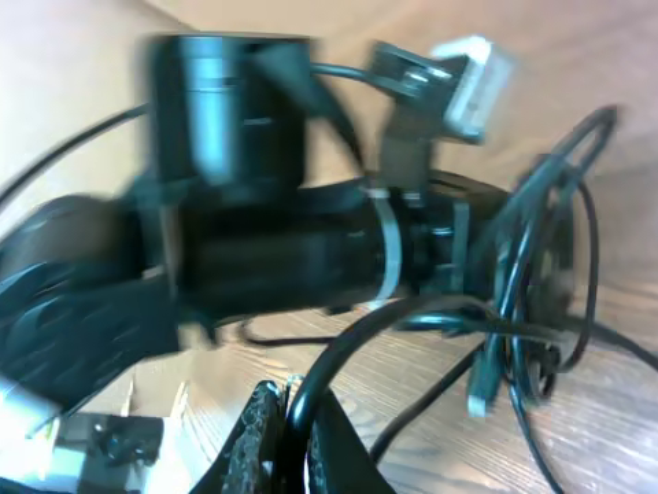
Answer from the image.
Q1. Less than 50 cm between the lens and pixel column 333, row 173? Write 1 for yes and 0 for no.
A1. 0

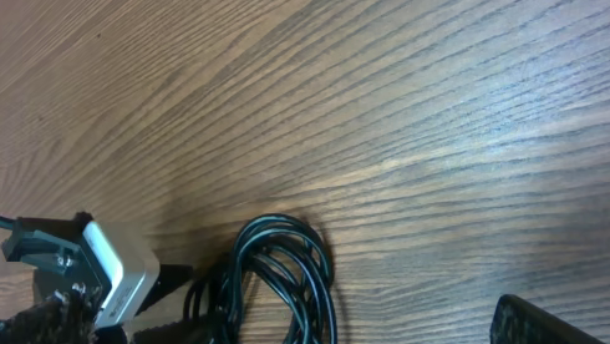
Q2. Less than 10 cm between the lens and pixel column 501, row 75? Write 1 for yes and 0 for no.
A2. 0

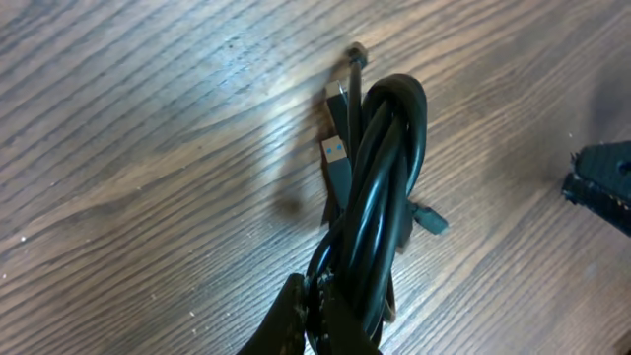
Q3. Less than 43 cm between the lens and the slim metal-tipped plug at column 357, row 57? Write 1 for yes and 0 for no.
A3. 1

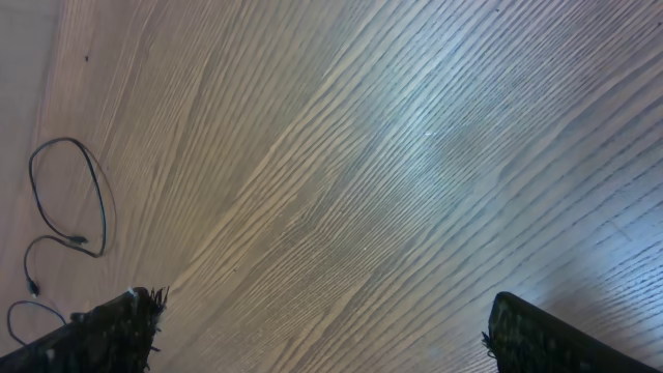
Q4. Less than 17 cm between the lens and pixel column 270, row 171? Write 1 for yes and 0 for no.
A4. 0

